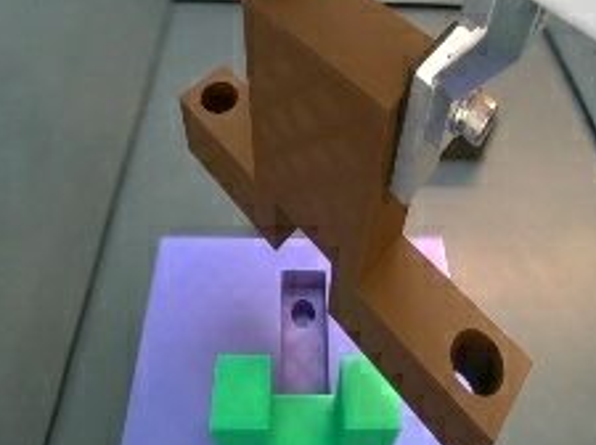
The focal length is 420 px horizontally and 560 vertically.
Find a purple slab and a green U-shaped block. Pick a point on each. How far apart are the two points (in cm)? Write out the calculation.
Purple slab: pixel (207, 300), depth ≈ 30.7 cm
Green U-shaped block: pixel (305, 438), depth ≈ 25.2 cm
Gap across the image ≈ 8.9 cm
Depth gap = 30.7 − 25.2 = 5.5 cm
Total distance = √(gap across the image² + depth gap²) = √(8.9² + 5.5²) = 10.5 cm
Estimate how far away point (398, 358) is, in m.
0.172
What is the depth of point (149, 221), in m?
0.408
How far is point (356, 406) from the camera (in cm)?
21.8
